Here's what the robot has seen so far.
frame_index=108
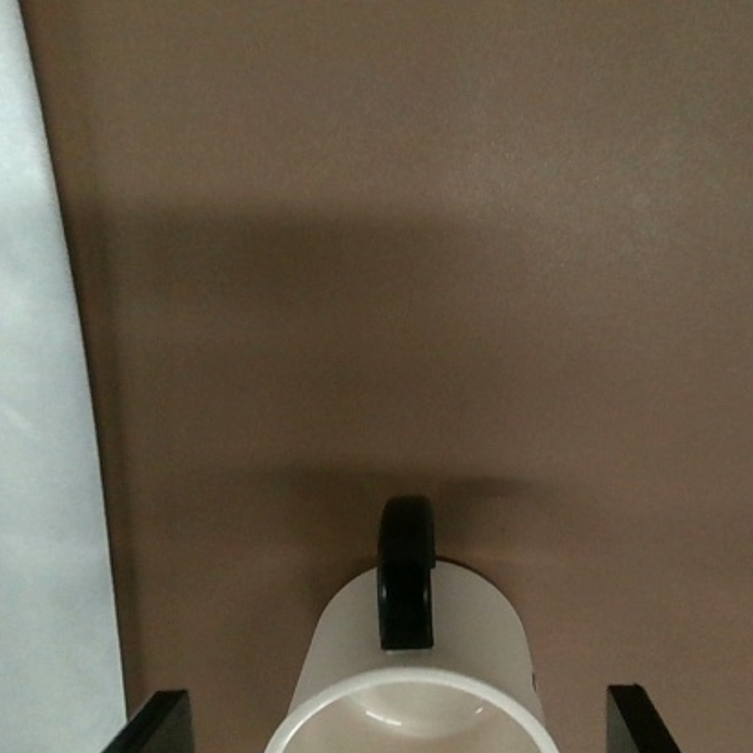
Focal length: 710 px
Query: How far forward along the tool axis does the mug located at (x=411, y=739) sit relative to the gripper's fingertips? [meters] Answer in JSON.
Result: {"estimate_m": 0.131}
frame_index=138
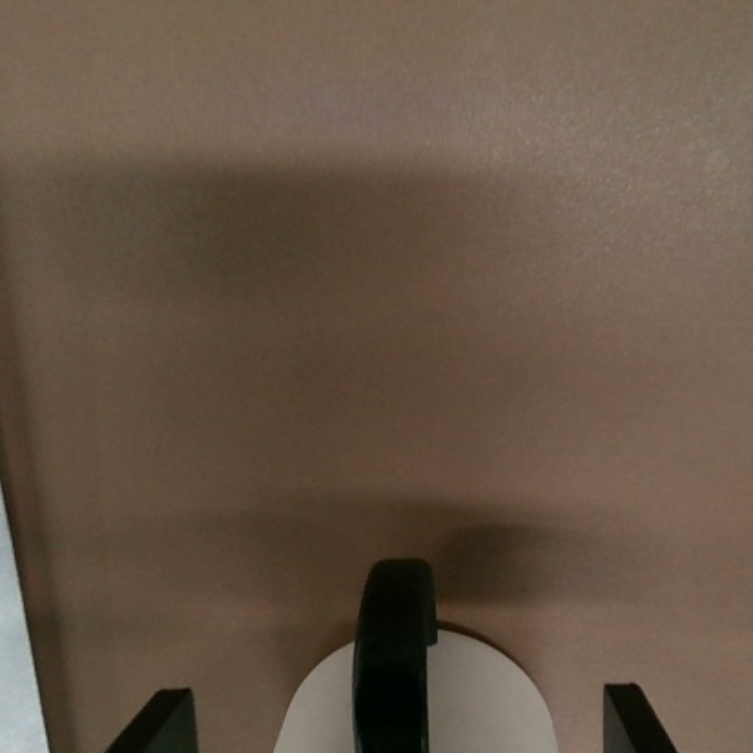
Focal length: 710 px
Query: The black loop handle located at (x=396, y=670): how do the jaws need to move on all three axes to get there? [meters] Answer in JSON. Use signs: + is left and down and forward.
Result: {"left_m": 0.000, "down_m": -0.010, "forward_m": -0.008}
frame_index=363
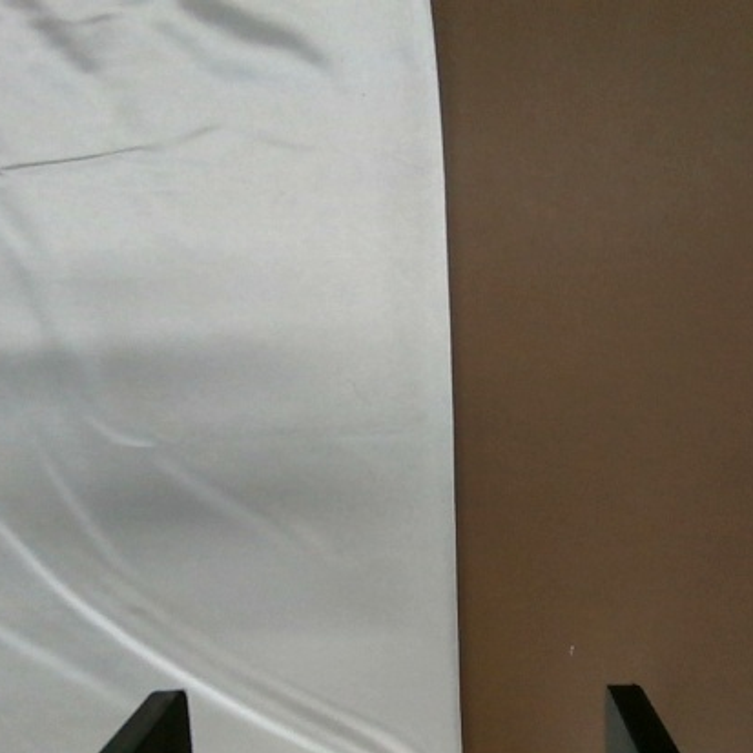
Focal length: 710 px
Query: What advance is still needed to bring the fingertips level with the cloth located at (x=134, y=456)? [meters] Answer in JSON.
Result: {"estimate_m": 0.356}
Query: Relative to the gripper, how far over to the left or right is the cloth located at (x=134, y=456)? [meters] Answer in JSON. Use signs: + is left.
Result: {"left_m": 0.215}
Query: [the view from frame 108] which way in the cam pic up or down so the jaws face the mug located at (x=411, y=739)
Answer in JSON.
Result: {"estimate": "down"}
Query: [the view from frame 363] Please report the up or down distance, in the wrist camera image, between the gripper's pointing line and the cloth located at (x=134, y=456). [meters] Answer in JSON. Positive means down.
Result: {"down_m": -0.007}
